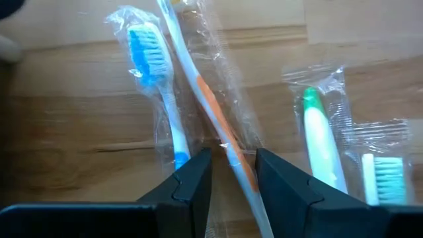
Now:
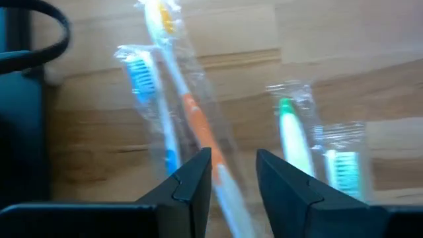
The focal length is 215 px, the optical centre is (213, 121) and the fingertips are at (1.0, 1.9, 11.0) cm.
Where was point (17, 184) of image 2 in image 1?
out of view
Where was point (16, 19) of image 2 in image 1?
out of view
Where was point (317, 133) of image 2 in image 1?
[349, 132]
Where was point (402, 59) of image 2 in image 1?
out of view
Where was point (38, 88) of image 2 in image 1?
out of view
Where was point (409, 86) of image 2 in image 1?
out of view
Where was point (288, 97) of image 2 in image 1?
[314, 86]
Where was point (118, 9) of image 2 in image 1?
out of view
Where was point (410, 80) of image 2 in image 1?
out of view
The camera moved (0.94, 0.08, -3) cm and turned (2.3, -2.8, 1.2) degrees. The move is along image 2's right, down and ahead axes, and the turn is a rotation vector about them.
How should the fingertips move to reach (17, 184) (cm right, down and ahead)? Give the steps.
Match in image 1: out of view, so can't triangulate
Estimated depth ≈ 12.0 cm
Right of the camera ≈ -11.1 cm
Down from the camera ≈ 3.6 cm
From the fingertips = (right, down, depth) − fingertips = (-11.1, 3.6, 12.0) − (1.0, 1.9, 11.0) = (-12.1, 1.7, 1.0) cm
Between the fingers? no
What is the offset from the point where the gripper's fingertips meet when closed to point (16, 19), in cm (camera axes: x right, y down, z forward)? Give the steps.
Match in image 1: out of view, so can't triangulate
Estimated depth ≈ 13.9 cm
Right of the camera ≈ -12.9 cm
Down from the camera ≈ -6.6 cm
From the fingertips = (right, down, depth) − fingertips = (-12.9, -6.6, 13.9) − (1.0, 1.9, 11.0) = (-13.9, -8.5, 2.9) cm
Between the fingers? no
